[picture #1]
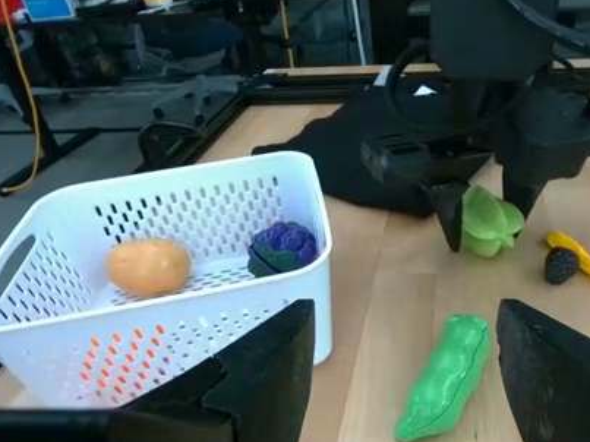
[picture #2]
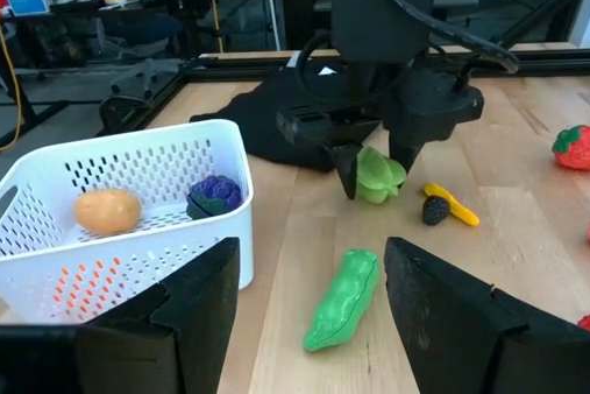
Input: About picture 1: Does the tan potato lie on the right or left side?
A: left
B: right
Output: A
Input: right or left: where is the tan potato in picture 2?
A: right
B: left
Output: B
